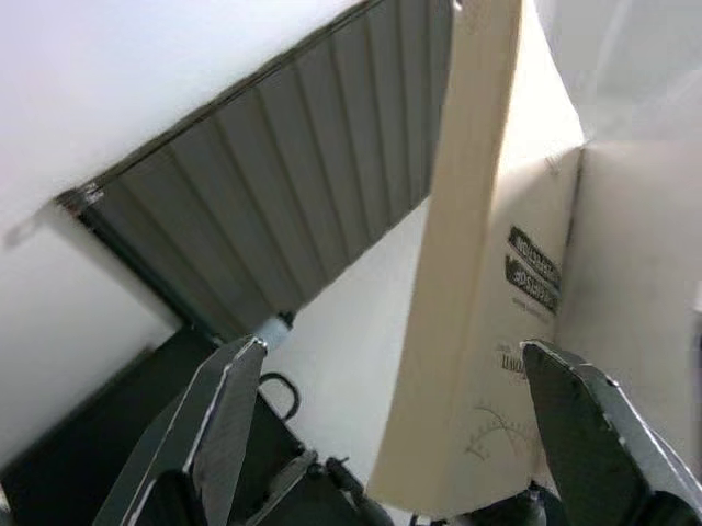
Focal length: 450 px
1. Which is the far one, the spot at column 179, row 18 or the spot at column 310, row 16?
spot at column 310, row 16
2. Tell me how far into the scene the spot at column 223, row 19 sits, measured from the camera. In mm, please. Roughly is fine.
869
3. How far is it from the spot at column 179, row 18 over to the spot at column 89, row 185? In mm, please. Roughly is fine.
356
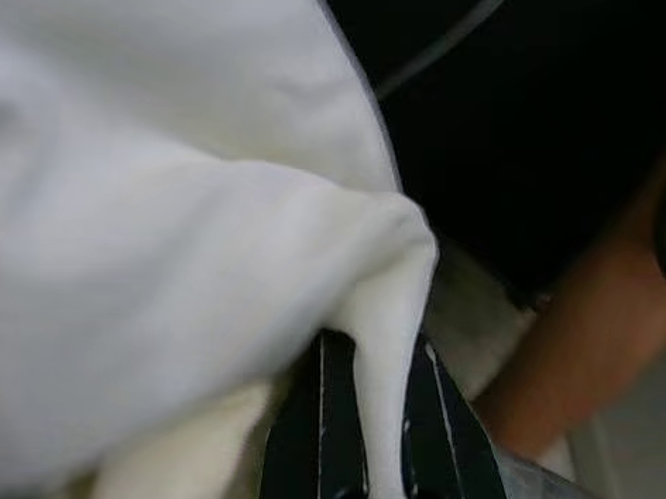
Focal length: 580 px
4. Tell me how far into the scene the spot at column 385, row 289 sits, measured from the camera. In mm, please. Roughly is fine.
85
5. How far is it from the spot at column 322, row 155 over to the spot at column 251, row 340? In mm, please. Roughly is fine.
36
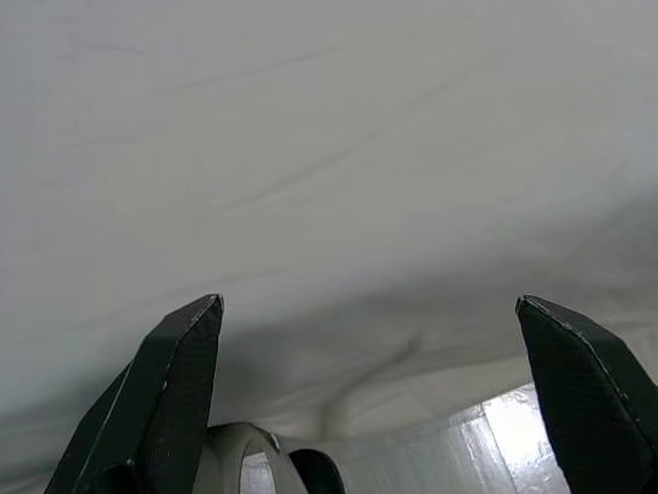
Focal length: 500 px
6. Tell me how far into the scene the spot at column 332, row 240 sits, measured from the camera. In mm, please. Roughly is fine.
155
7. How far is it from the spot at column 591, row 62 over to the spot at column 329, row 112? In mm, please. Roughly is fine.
90
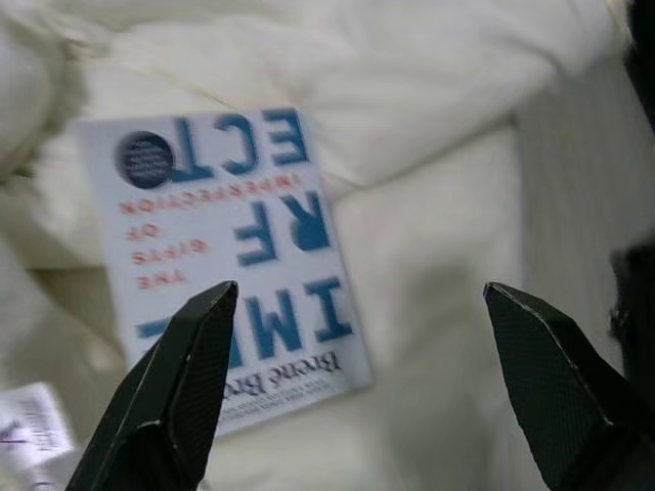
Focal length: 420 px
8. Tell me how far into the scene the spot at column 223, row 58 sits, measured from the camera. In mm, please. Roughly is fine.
304
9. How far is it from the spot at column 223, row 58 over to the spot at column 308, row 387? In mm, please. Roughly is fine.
239
